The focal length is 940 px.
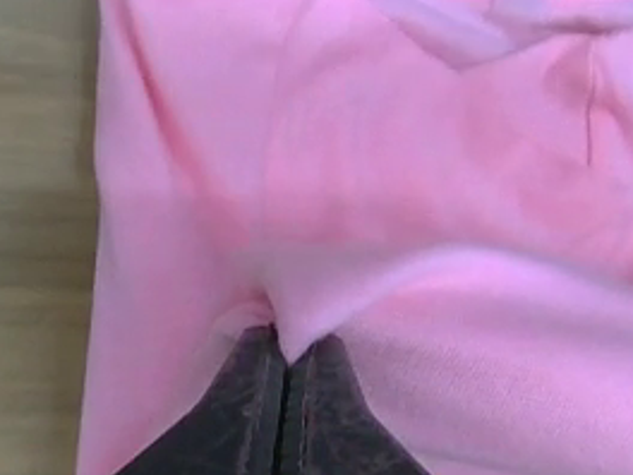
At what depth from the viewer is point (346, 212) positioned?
0.276 metres

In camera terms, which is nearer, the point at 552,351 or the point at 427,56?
the point at 552,351

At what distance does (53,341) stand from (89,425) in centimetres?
2.5

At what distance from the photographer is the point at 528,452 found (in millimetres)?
167

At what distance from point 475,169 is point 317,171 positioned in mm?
52

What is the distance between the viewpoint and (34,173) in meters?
0.253

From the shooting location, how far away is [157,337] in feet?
0.822

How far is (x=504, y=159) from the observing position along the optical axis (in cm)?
29.2

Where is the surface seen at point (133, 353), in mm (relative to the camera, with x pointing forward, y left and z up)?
(251, 49, -31)

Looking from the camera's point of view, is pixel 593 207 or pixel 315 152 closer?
pixel 315 152

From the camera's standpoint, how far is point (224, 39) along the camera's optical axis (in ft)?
0.823

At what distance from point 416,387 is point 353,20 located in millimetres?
144

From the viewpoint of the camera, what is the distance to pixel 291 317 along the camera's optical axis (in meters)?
0.136

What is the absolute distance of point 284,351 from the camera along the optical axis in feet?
0.427

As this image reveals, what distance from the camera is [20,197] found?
252mm

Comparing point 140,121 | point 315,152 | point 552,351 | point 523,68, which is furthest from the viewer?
point 523,68

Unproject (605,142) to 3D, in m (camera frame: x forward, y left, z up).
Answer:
(0.301, -0.093, 0.030)

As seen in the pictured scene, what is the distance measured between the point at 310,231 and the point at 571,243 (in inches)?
3.49

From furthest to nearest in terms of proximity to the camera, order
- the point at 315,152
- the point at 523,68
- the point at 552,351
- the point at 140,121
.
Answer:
the point at 523,68 > the point at 315,152 > the point at 140,121 > the point at 552,351

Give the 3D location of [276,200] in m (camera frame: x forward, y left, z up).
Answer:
(0.265, 0.011, 0.010)

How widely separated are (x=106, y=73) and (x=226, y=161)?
0.039 meters

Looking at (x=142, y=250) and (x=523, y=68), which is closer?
(x=142, y=250)
